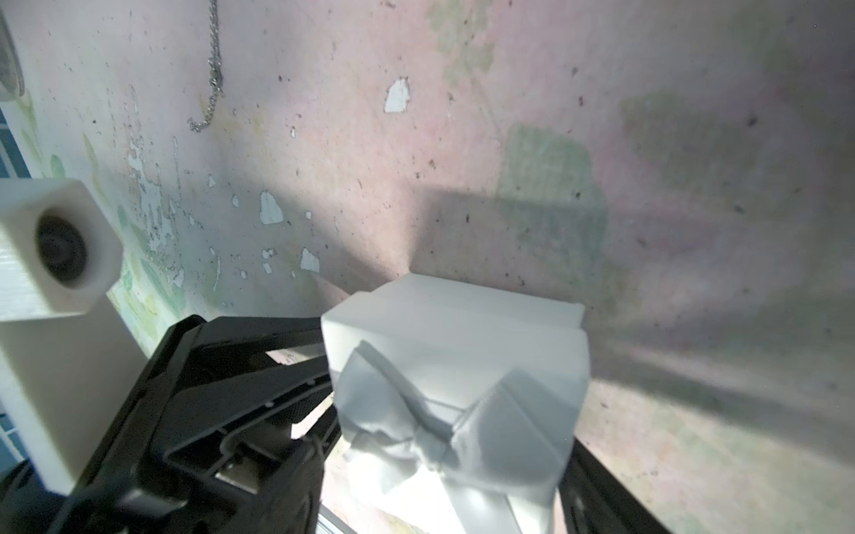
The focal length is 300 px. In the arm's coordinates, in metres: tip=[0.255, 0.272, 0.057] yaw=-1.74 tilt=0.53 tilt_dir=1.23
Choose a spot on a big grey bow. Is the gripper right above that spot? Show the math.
Big grey bow: pixel (503, 449)
Where the gripper would land: (433, 448)
Offset right in the picture ~ 0.022 m
Offset up in the picture ~ 0.017 m
Picture right, in the arm's axes = (cos(yaw), sin(yaw)) = (cos(-1.74), sin(-1.74)) = (-0.168, -0.986)
Picture up, in the arm's axes = (-sin(yaw), cos(yaw)) = (0.986, -0.168)
Move = offset right * picture right + offset up * picture up = 0.022 * (-0.168, -0.986) + 0.017 * (0.986, -0.168) = (0.013, -0.025) m
New position = tip + move = (0.255, 0.272) + (0.013, -0.025) = (0.268, 0.247) m
Distance to move = sqrt(0.013**2 + (-0.025)**2) = 0.028 m
Lined up (within 0.02 m)? 0.028 >= 0.02, so no
